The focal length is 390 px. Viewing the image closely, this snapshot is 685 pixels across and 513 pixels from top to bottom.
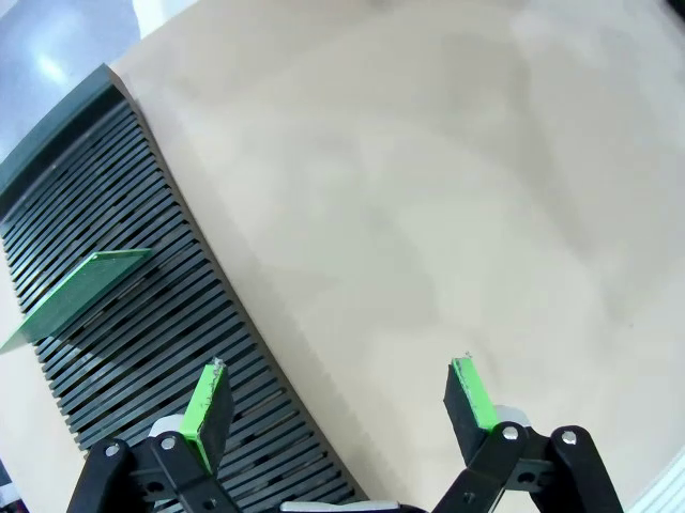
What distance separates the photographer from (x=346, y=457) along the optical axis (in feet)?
0.78

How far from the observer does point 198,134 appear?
0.906 feet

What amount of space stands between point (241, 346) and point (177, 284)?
0.199ft

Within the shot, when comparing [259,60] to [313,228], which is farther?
[259,60]

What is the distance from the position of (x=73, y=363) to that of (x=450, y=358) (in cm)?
27.5

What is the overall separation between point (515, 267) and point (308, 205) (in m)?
0.15

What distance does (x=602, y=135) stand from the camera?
0.840ft

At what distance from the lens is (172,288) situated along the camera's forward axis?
0.790 ft

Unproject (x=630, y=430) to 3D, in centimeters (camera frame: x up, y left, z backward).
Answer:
(-13.3, -22.8, -22.4)

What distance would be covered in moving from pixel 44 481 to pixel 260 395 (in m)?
0.26

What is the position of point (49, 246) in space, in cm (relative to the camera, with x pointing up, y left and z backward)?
(1.3, 23.8, -25.2)

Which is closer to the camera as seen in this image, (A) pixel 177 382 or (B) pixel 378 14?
(A) pixel 177 382

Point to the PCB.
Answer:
(85,291)

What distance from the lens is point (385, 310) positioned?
0.820ft

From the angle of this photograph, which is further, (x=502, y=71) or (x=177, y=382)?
(x=502, y=71)

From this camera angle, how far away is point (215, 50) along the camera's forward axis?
0.29 m

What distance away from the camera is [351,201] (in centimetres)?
26.1

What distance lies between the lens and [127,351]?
9.25 inches
